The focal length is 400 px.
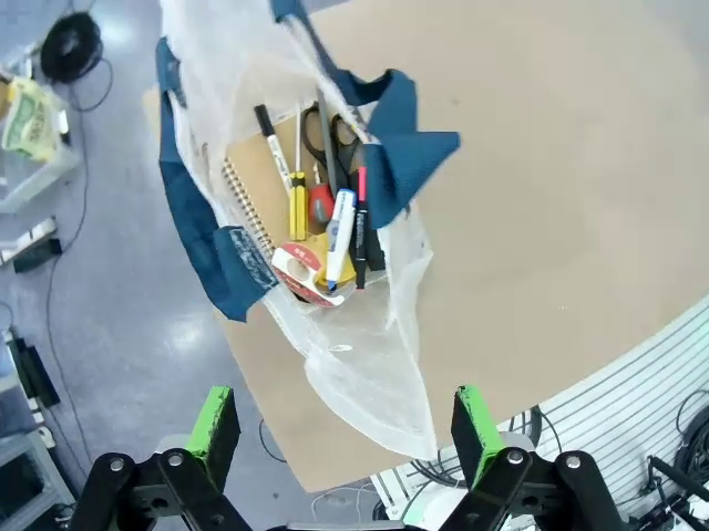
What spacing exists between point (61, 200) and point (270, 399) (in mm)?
1424

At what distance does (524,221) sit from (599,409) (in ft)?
1.428

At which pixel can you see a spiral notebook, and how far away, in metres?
(260, 183), 0.459 metres

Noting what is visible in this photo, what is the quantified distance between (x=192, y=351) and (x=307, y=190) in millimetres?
1130

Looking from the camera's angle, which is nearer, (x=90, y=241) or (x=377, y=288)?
(x=377, y=288)

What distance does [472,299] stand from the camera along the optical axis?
0.482 m

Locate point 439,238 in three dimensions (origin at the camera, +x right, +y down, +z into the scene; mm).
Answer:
(93, -59, 476)

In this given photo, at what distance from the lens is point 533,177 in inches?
18.46

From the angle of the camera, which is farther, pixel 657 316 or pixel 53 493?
pixel 53 493

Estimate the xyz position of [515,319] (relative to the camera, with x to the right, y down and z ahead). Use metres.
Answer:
(0.196, 0.041, 0.486)

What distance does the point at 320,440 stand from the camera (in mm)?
492

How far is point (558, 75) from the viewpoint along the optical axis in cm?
45.4

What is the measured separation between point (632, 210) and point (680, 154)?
0.157m

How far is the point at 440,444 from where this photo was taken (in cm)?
49.6

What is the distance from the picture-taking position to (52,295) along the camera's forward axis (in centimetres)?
131.1

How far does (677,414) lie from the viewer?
0.664m

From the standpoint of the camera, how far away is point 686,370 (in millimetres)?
656
